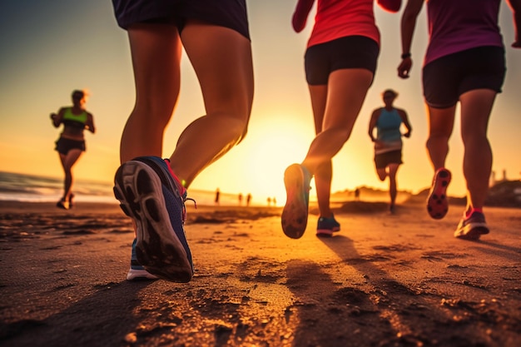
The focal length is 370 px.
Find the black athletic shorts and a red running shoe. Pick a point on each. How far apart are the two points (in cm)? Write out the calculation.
Black athletic shorts: at (463, 75), depth: about 181.4 cm
Red running shoe: at (439, 195), depth: about 186.1 cm
Offset across the image: about 59.8 cm
Depth offset = 186.1 - 181.4 = 4.7 cm
Distance = sqrt(offset across the image^2 + depth offset^2) = sqrt(59.8^2 + 4.7^2) = 60.0 cm
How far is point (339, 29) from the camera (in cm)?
174.5
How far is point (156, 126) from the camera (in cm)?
122.7
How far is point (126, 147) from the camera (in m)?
1.171
